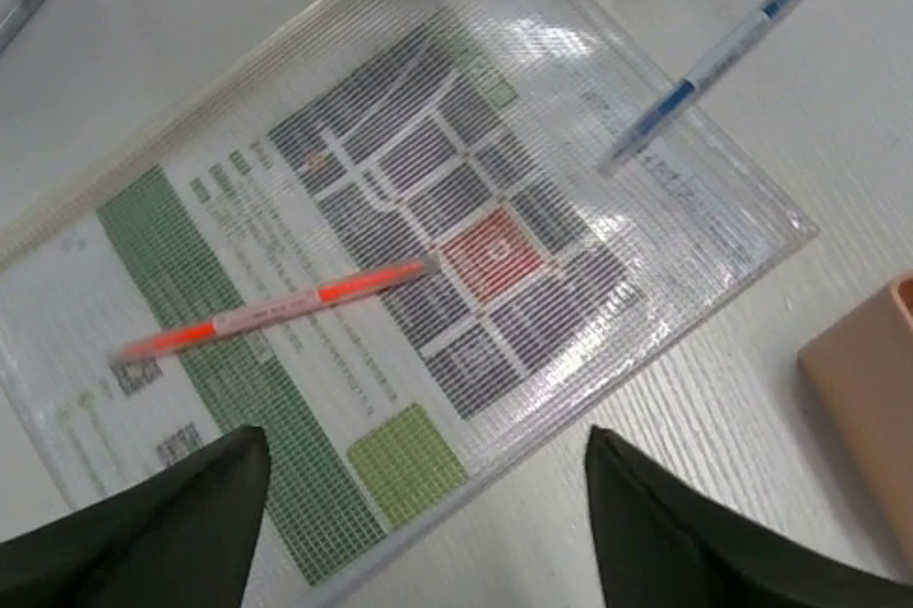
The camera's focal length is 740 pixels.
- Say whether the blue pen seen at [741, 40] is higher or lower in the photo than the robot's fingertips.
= higher
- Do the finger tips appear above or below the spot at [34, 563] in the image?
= above
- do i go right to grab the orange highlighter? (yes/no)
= no
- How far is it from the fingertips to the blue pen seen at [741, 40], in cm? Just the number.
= 26.8
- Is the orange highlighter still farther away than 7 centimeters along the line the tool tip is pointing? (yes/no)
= yes
